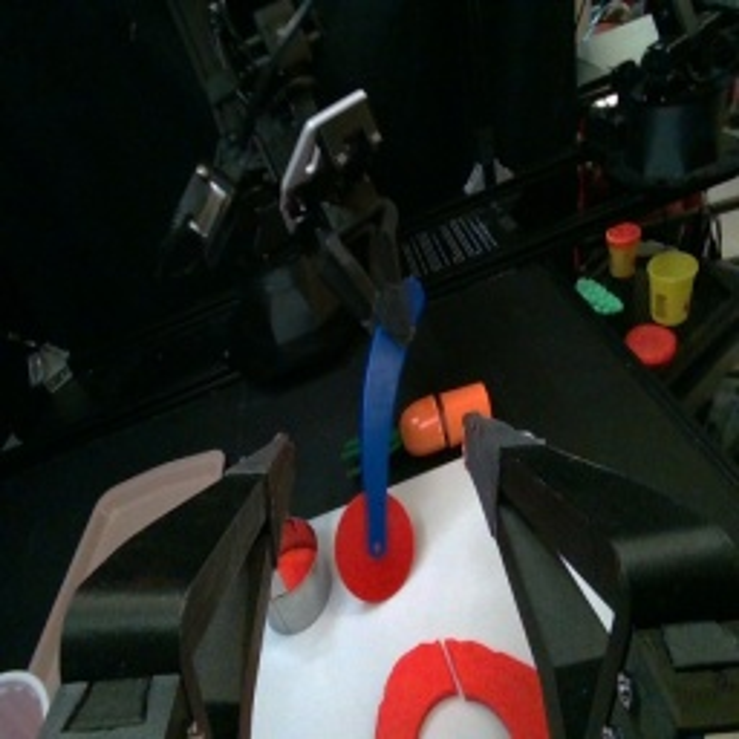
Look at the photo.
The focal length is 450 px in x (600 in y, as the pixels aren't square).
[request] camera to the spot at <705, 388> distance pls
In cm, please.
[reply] Around 66.5 cm.
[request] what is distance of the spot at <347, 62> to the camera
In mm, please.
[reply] Around 642 mm.
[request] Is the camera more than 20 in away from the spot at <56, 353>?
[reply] Yep.
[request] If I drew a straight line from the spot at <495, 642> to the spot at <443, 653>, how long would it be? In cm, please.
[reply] Around 3.4 cm.
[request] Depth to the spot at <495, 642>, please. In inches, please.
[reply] Around 11.5 in.
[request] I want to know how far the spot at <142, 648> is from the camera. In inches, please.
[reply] Around 2.7 in.
